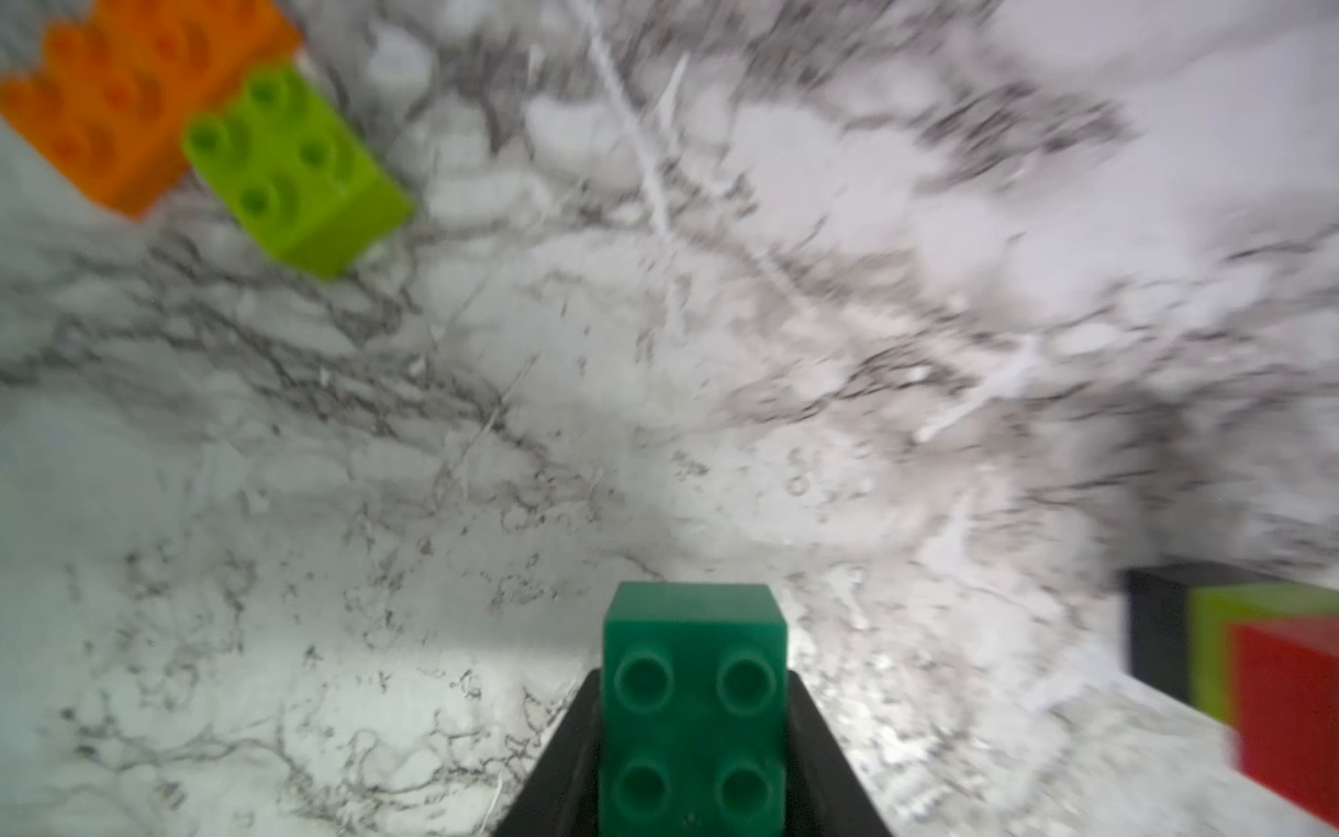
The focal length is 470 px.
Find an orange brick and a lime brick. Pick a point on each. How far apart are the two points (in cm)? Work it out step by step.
Orange brick: at (150, 62), depth ≈ 10.8 cm
Lime brick: at (276, 152), depth ≈ 10.2 cm
Gap across the image ≈ 4.0 cm
Depth gap = 10.8 − 10.2 = 0.6 cm
Straight-line distance = √(gap across the image² + depth gap²) = √(4.0² + 0.6²) = 4.0 cm
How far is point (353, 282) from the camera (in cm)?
12.1
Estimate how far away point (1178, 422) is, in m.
0.138
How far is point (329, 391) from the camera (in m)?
0.121
